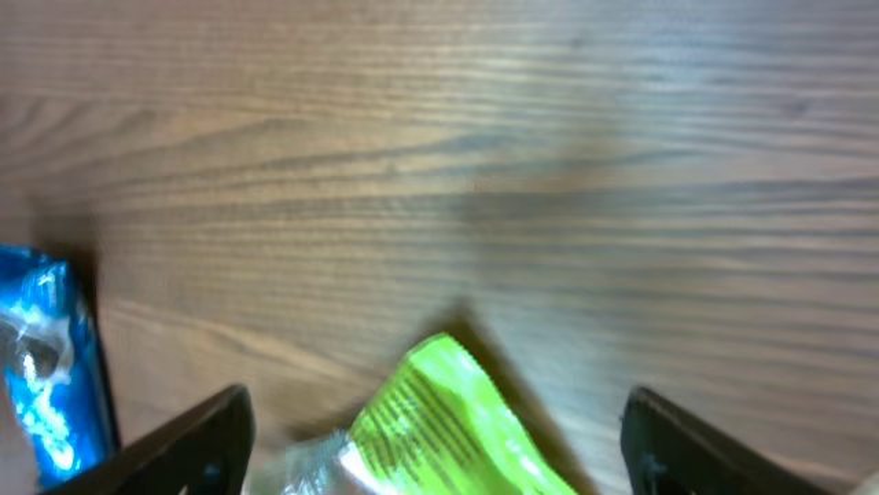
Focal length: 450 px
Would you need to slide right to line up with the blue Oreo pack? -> Nope
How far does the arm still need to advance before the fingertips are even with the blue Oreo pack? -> 0.140 meters
